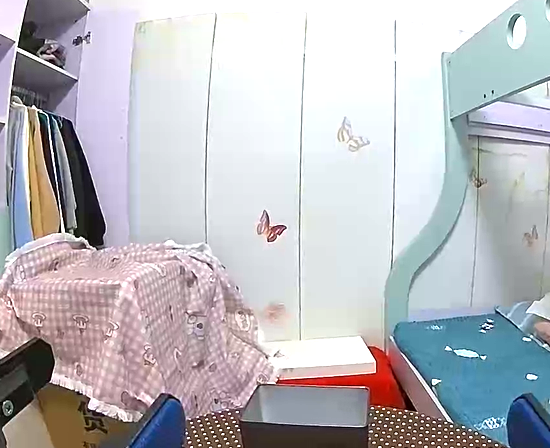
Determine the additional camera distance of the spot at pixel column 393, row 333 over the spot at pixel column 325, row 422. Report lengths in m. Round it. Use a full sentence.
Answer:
The depth of the spot at pixel column 393, row 333 exceeds that of the spot at pixel column 325, row 422 by 1.2 meters.
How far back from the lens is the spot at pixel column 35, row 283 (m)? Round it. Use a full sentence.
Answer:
The spot at pixel column 35, row 283 has a depth from the camera of 1.0 meters.
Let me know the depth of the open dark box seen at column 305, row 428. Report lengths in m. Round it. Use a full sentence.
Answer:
The open dark box seen at column 305, row 428 sits 0.4 meters from the camera.
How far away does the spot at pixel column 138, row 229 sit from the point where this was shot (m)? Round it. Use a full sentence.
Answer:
The camera's distance to the spot at pixel column 138, row 229 comes out to 1.7 meters.
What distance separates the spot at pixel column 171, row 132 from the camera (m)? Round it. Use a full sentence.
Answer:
Seen from the camera, the spot at pixel column 171, row 132 lies at a depth of 1.7 meters.
